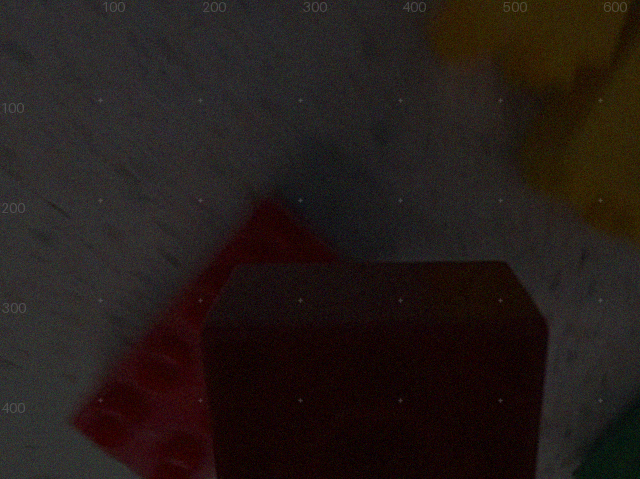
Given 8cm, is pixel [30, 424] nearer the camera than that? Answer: No.
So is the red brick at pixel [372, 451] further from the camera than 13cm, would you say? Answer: No.
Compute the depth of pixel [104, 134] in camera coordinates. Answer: 14.7cm.
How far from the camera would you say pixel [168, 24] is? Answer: 14.3cm.
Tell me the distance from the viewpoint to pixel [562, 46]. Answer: 11.4cm.
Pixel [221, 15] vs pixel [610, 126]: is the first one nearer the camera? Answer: No.
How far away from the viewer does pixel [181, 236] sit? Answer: 15.0cm.
